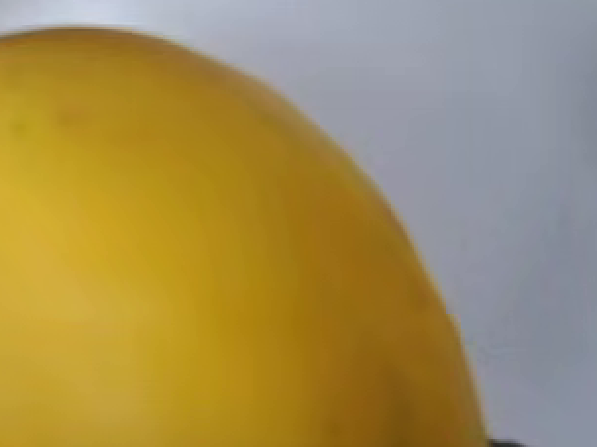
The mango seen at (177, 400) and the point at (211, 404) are 0.3 centimeters apart.
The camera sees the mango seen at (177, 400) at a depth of 7.6 centimeters.
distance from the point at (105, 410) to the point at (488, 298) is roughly 13.7 centimeters
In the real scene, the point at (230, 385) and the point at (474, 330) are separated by 13.4 centimeters, point to point.
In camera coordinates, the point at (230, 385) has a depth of 7.7 centimeters.
